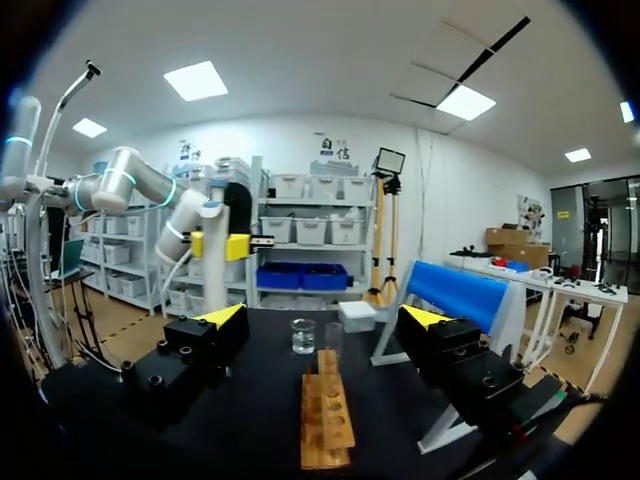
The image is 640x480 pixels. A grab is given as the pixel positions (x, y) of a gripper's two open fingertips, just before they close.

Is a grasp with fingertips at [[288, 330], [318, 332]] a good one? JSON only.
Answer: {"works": true}

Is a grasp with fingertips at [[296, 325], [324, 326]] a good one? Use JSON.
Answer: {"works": false, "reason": "misses"}

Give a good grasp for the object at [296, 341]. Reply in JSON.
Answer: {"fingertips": [[288, 332], [318, 333]]}

